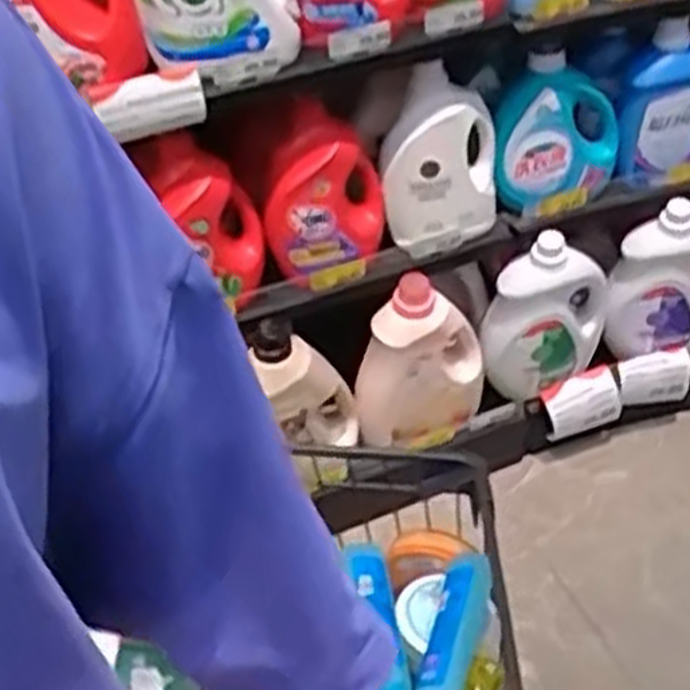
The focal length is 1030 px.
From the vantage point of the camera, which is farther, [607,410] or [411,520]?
[607,410]

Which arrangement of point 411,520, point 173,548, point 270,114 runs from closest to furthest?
point 173,548 → point 411,520 → point 270,114

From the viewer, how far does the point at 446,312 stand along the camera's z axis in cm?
168.7

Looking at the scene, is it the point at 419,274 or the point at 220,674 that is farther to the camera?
the point at 419,274

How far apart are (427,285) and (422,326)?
7.7cm

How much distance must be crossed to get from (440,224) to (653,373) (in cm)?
55.5

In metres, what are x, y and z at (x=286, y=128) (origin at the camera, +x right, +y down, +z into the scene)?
(-0.086, -0.323, 1.534)

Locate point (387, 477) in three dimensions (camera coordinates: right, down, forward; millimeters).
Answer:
(42, 131, 1024)

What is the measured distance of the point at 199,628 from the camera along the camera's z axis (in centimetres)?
41.9

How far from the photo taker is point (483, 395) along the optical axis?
189.9 centimetres

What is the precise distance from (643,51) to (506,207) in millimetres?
329

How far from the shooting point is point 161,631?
0.434 metres

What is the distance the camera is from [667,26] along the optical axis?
149.7 cm

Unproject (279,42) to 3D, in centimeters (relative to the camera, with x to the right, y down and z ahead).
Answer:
(-8.8, -41.1, 139.4)

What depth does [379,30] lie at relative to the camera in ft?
4.515

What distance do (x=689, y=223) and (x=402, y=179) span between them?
0.527m

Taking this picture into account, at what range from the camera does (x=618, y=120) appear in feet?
5.446

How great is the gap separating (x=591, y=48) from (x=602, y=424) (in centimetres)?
71.2

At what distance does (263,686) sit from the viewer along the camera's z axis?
434 mm

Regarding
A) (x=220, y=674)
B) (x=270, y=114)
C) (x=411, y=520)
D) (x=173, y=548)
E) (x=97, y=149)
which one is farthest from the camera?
(x=270, y=114)

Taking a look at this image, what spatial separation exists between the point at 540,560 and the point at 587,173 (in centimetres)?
69.2

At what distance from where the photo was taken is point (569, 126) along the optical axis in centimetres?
163.4
